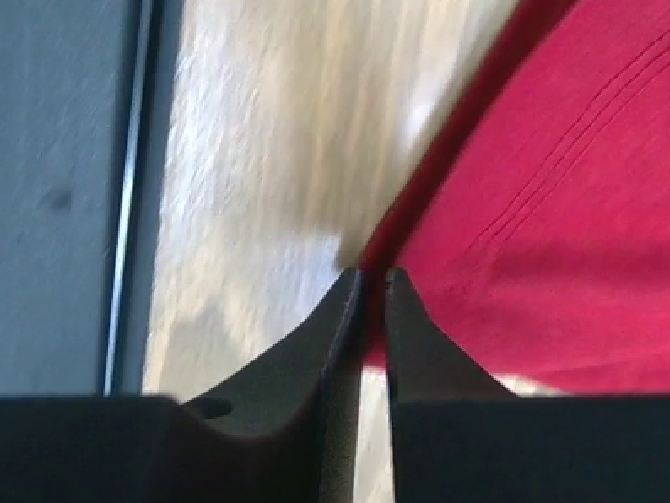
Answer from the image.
Operator: depth from camera for point (471, 66)
Use centimeters.
Robot: 14.6 centimeters
Operator: depth from camera for point (402, 362)
Use centimeters.
Robot: 9.3 centimeters
Operator: depth from camera for point (564, 245)
Use centimeters.
Robot: 15.5 centimeters
Operator: depth from camera for point (399, 294)
Use centimeters.
Robot: 12.7 centimeters
Operator: depth from camera for point (328, 488)
Use centimeters.
Robot: 8.5 centimeters
